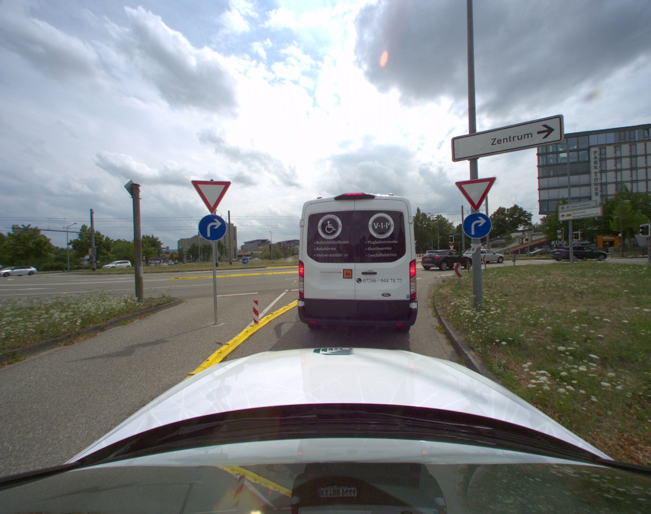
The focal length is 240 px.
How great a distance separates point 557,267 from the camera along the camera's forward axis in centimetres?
1651

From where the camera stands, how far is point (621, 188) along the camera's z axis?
47723 mm

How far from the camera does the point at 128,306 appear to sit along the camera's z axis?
6.43m

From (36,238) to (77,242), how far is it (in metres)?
6.76

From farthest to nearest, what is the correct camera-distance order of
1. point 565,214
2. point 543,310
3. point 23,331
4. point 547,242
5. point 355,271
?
point 547,242 > point 565,214 > point 543,310 > point 23,331 > point 355,271

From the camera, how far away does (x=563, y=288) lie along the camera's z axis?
7.89 m

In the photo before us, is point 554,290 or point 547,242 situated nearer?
point 554,290

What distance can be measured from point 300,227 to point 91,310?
17.0 feet

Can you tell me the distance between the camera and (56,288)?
13.7 meters

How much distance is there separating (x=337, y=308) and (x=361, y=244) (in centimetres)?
109

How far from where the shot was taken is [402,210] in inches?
157

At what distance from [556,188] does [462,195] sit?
255 ft

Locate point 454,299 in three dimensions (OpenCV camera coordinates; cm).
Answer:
(335, 116, 655)

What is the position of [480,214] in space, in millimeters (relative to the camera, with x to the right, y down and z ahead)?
(3461, -926, 5616)

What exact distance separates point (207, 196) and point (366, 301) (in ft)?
13.9

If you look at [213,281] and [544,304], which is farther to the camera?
[213,281]

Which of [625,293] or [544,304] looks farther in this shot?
[625,293]

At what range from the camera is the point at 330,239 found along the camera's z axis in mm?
4058

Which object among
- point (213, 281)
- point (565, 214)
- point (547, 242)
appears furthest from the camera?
point (547, 242)

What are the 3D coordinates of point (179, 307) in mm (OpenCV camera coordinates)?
(-4664, 1573, 7531)

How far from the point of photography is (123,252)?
77.1 m

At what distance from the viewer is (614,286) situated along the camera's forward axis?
7979mm

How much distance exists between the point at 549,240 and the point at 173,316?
264 ft
